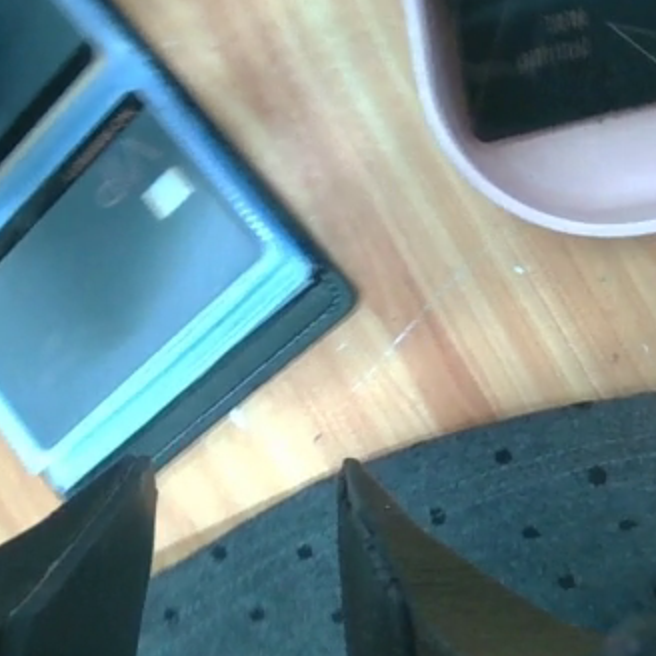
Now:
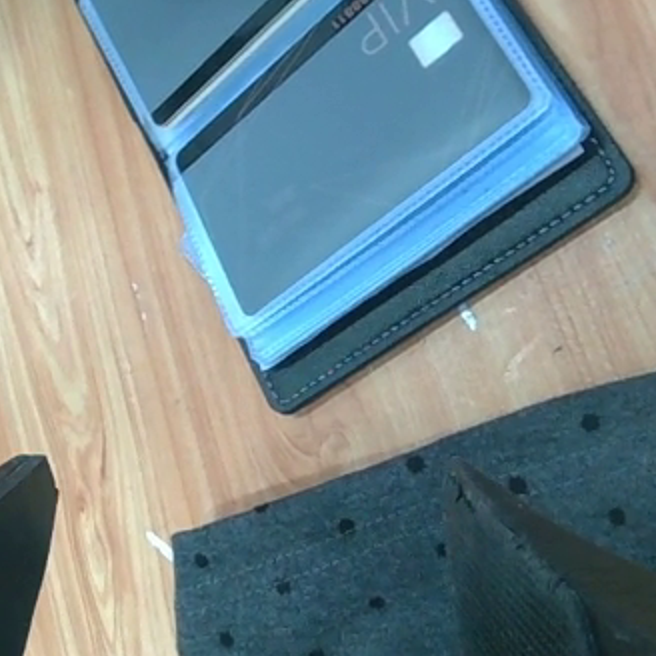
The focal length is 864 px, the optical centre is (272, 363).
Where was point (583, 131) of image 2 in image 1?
[308, 269]
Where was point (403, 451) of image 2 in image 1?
[204, 541]
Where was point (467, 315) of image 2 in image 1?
[235, 417]
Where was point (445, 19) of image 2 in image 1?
[172, 174]
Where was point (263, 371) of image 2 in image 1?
[64, 492]
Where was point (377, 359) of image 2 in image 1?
[166, 463]
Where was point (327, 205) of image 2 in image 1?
[95, 346]
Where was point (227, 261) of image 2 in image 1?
[8, 402]
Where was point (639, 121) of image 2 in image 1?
[351, 244]
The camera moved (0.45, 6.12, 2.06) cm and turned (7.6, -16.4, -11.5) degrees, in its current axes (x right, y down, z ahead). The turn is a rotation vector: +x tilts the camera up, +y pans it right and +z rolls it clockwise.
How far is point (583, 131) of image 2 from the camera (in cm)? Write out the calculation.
Match in image 1: (308, 269)
Lens distortion: small
Corrected for the turn = (308, 269) rotated by (-7.6, 16.4, 11.5) degrees = (571, 417)
Parallax in y = 417 − 131 = 286 px
Pixels from centre = 417 − 363 = 54 px
Depth = (focal length × move down − pixels from centre × move ahead) / parallax = (864 × 6.12 − 54 × 2.06) / 286 = (5287.68 − 111.24) / 286 = 5176.44 / 286 = 18.1 cm
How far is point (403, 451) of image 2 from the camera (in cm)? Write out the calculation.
Match in image 1: (204, 541)
Lens distortion: small
Corrected for the turn = (204, 541) rotated by (-7.6, 16.4, 11.5) degrees = (406, 675)
Parallax in y = 675 − 451 = 224 px
Pixels from centre = 675 − 363 = 312 px
Depth = (focal length × move down − pixels from centre × move ahead) / parallax = (864 × 6.12 − 312 × 2.06) / 224 = (5287.68 − 642.72) / 224 = 4644.96 / 224 = 20.7 cm
